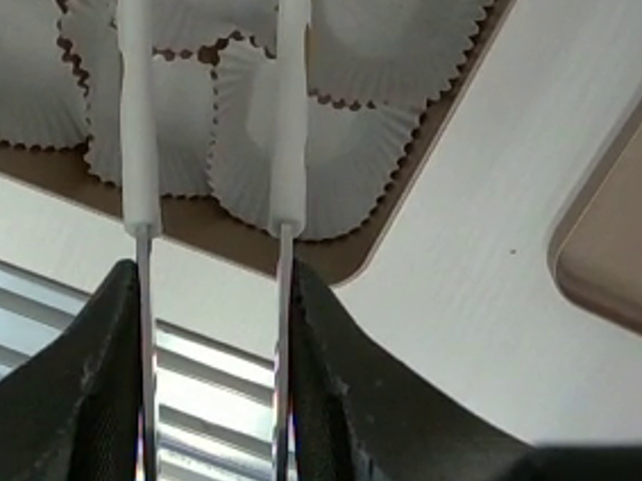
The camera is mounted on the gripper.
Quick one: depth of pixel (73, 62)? I'd say 29 cm.
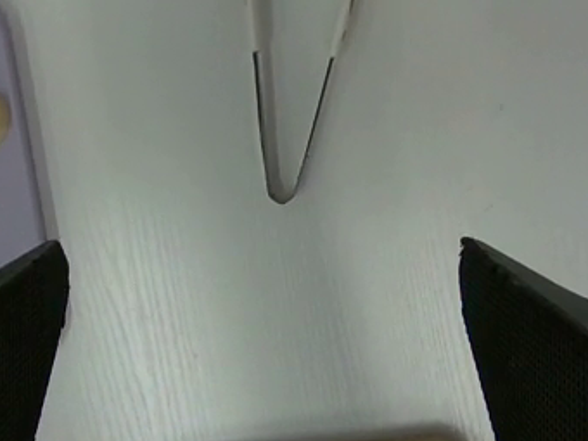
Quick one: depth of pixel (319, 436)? I'd say 38 cm.
